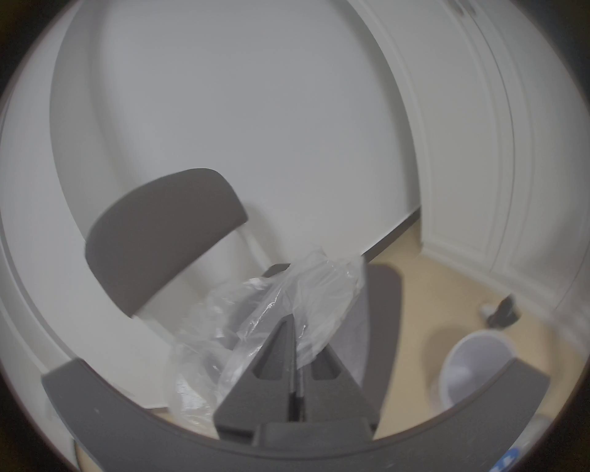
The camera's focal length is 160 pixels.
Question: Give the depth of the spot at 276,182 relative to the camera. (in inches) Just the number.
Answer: 22.5

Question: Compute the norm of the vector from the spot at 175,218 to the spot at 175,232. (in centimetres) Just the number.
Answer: 3.2

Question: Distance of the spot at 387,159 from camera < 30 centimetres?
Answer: no

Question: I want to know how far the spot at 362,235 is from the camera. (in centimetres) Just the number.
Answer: 81.6

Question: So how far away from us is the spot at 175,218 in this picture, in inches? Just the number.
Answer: 11.4

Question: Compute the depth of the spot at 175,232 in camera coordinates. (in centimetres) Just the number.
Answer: 28.6

